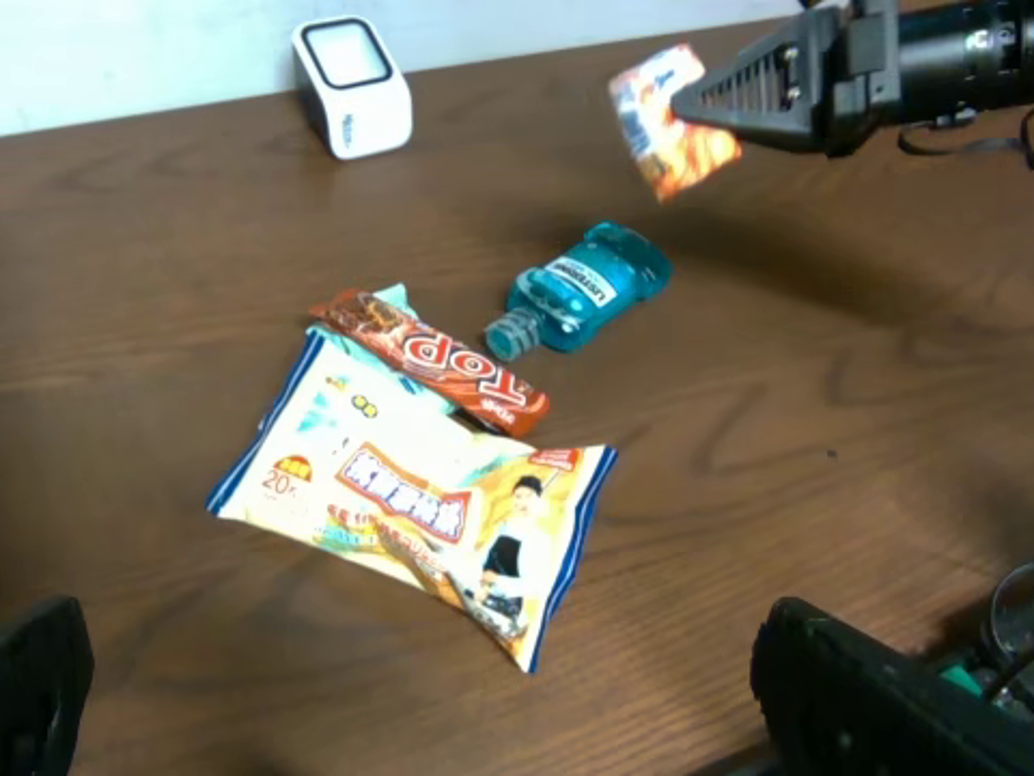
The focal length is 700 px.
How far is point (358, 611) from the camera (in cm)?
41.0
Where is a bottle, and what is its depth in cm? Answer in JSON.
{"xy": [610, 272], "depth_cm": 55.6}
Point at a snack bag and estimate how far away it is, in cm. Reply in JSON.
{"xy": [442, 505], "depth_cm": 42.0}
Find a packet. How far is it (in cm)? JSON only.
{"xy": [418, 352], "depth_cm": 48.4}
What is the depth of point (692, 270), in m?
0.619
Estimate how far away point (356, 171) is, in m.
0.679
